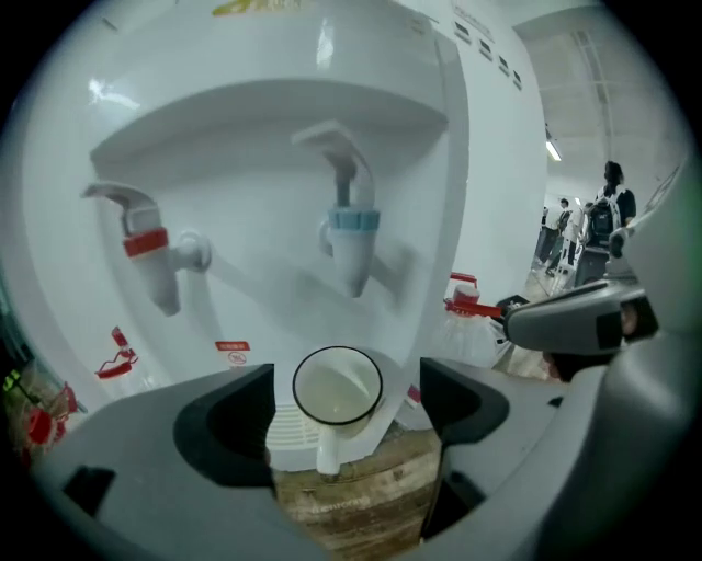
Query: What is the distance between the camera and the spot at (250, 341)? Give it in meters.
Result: Roughly 0.126 m from the viewpoint.
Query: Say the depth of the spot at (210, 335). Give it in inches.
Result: Its depth is about 4.4 in.
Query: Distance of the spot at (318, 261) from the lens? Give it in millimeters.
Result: 115 mm.
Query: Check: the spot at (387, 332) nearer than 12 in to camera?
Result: yes
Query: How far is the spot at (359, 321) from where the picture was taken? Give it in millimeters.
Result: Somewhere near 148 mm.
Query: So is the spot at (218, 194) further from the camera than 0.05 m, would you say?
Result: yes
